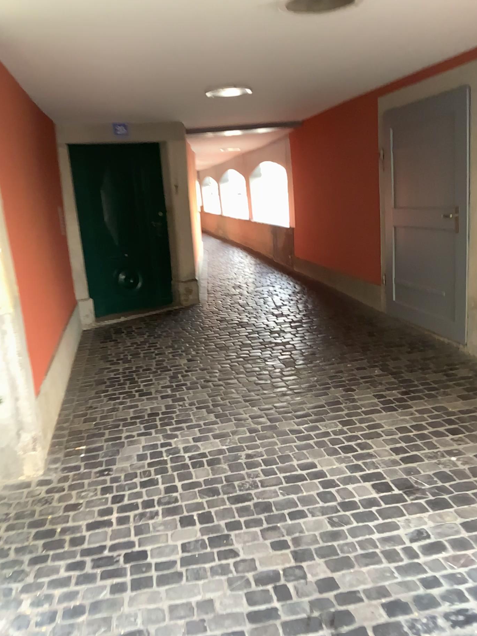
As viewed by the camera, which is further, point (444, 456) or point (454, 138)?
point (454, 138)

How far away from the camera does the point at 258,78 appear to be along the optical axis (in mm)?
4138

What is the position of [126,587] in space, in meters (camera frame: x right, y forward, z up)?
(-0.41, 2.05, -0.99)

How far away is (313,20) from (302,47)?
524 mm

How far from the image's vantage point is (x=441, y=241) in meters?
4.35

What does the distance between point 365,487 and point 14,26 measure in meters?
2.60

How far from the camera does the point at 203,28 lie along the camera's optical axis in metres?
2.75

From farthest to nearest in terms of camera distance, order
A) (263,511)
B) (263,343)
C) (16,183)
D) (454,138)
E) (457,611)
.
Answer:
1. (263,343)
2. (454,138)
3. (16,183)
4. (263,511)
5. (457,611)

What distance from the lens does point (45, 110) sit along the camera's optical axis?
4.51 m

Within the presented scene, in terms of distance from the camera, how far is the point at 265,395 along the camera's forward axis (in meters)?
3.74

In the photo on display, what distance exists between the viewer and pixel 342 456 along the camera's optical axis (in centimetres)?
286

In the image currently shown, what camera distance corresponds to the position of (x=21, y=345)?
285 centimetres

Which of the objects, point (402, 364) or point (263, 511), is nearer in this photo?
point (263, 511)

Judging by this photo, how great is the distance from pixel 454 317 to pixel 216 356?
1.89m

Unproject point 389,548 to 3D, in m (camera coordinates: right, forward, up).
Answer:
(0.58, 2.15, -0.88)

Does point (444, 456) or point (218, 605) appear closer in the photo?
point (218, 605)

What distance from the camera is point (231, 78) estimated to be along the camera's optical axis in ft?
13.2

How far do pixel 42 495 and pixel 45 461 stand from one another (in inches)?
14.2

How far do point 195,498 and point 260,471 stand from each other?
37 cm

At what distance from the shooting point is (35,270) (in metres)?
3.56

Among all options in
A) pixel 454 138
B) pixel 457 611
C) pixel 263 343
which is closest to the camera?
pixel 457 611

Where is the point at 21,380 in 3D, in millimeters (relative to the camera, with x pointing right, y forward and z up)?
(-1104, 2850, -318)

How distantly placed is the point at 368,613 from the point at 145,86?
3.57m
